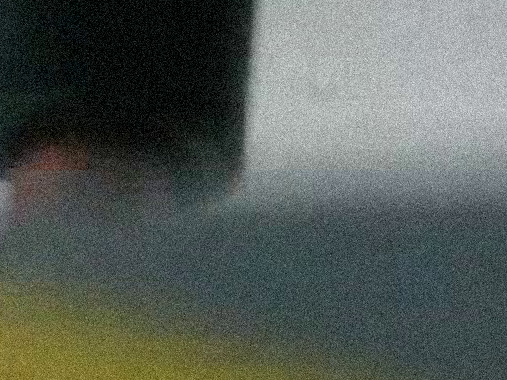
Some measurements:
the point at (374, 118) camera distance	25.2 cm
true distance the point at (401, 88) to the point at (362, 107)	1.4 cm
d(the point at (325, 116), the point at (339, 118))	0.5 cm
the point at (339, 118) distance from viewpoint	25.4 cm
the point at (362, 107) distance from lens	25.4 cm
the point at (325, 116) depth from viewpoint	25.5 cm
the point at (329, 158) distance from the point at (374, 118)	2.0 cm
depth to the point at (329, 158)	24.8 cm
